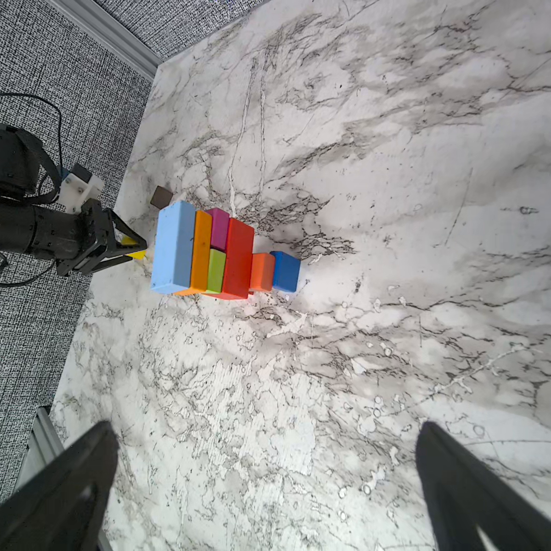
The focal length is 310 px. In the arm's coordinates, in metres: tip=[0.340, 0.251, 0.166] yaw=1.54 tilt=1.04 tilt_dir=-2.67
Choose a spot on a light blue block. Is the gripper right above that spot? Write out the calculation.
Light blue block: pixel (174, 239)
Where the gripper would land: (411, 416)
Offset right in the picture: about -0.105 m
Offset up in the picture: about 0.109 m
Picture right, in the arm's axes = (cos(yaw), sin(yaw)) = (cos(1.54), sin(1.54)) = (0.031, 1.000)
Picture up, in the arm's axes = (-sin(yaw), cos(yaw)) = (-1.000, 0.031)
Move = offset right * picture right + offset up * picture up = -0.105 * (0.031, 1.000) + 0.109 * (-1.000, 0.031) = (-0.112, -0.102) m
New position = tip + move = (0.340, 0.251) + (-0.112, -0.102) = (0.228, 0.149) m
Length of the move = sqrt((-0.112)^2 + (-0.102)^2) = 0.151 m
Lined up (within 0.02 m)? 0.151 >= 0.02, so no
